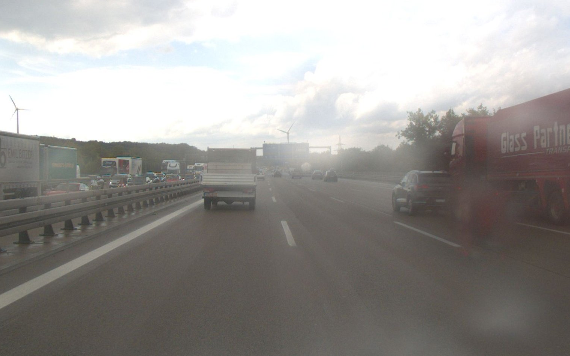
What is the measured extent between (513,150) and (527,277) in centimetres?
1339

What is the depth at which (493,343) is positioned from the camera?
5401mm

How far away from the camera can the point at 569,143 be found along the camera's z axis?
56.6ft

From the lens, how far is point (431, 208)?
19.7 m

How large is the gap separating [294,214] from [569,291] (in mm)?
13405

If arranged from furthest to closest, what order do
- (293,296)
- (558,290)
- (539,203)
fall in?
(539,203)
(558,290)
(293,296)

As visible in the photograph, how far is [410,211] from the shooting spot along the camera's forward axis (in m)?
23.0

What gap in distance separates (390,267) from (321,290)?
222 centimetres

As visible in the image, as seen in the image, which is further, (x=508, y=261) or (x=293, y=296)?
(x=508, y=261)

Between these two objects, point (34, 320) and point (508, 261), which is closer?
point (34, 320)

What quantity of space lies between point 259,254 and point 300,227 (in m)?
5.09

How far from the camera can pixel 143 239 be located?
42.7 feet

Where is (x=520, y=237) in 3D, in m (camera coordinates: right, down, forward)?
(5.40, 1.29, 13.95)

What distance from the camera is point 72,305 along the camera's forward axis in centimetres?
678

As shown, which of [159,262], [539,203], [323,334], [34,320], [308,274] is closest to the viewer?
[323,334]

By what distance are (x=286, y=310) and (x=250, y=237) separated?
22.9 feet

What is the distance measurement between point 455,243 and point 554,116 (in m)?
7.67

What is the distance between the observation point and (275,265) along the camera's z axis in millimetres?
9568

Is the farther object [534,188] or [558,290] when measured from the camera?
[534,188]

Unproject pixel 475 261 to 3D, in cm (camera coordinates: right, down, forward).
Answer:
(323, 135, 1032)

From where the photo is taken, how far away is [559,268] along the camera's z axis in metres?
9.47

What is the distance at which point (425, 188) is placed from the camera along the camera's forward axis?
64.4ft

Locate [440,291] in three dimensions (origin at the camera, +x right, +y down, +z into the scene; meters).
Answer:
(1.96, 1.37, 7.68)
